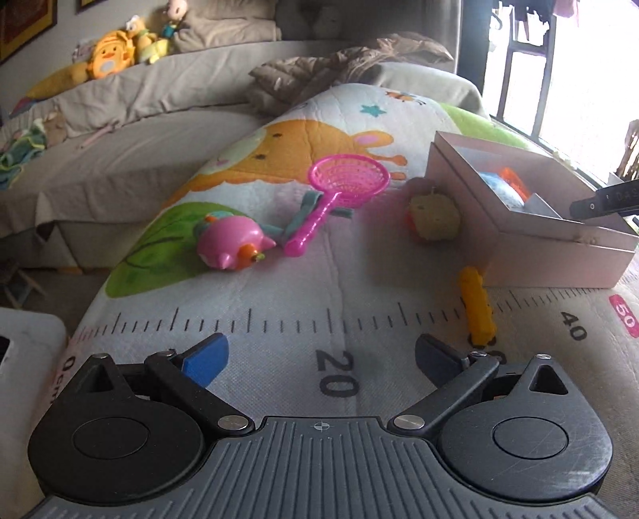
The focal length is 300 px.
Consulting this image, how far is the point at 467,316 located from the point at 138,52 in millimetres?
1624

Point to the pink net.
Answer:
[341,188]

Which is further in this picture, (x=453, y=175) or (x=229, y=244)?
(x=453, y=175)

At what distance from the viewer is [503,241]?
0.608ft

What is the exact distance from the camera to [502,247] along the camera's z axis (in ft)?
0.62

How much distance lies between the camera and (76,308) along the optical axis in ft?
2.62

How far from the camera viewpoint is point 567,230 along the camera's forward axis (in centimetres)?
17.0

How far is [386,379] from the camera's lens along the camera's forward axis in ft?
0.52

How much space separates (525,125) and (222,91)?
295.6cm

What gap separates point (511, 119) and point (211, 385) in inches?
144.05

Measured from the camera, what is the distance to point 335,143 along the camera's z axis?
411mm

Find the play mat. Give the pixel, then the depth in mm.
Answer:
(280, 311), 191 mm

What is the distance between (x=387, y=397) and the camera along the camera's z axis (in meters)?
0.15

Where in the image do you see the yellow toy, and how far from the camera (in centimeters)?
(477,308), 18.2 centimeters

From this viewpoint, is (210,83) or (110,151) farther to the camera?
(210,83)

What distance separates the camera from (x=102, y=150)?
776 mm

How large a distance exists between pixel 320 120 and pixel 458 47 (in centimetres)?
74.1

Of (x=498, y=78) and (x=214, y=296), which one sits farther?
(x=498, y=78)

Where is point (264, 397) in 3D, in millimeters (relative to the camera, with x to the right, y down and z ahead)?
(-29, 70, 144)

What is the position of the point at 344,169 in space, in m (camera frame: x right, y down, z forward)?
(0.026, -0.100, 0.306)
